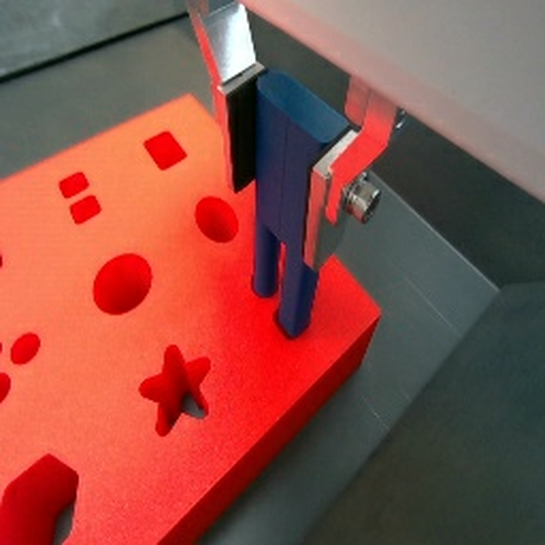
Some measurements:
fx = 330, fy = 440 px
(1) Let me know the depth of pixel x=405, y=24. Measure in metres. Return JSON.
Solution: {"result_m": 0.064}
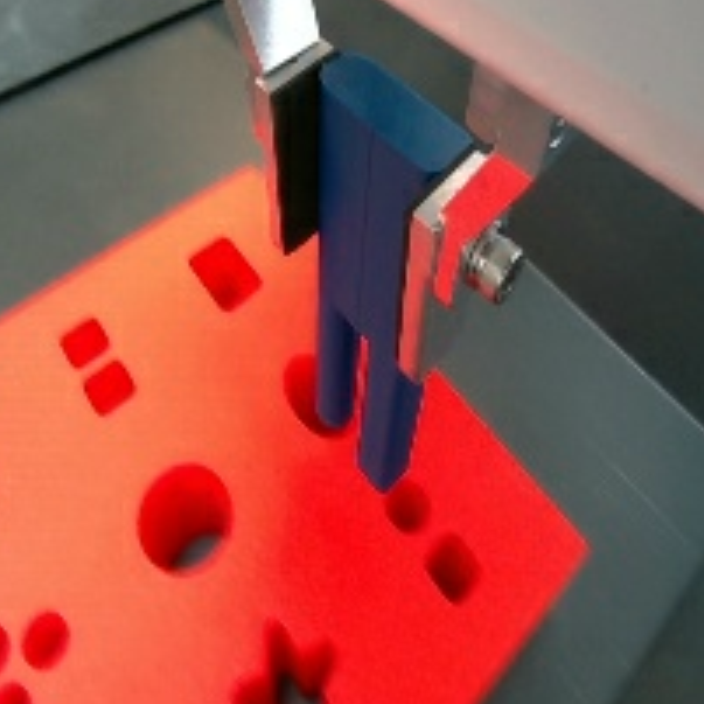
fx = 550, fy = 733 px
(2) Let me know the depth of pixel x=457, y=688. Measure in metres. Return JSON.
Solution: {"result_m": 0.186}
